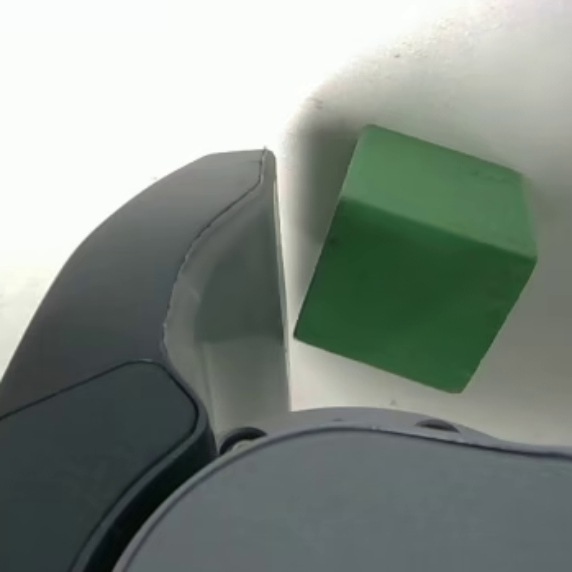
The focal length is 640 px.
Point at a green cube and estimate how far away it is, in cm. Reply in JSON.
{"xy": [426, 259], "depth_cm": 12.7}
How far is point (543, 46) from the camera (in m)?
0.139
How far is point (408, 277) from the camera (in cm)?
13.0
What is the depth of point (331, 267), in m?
0.133
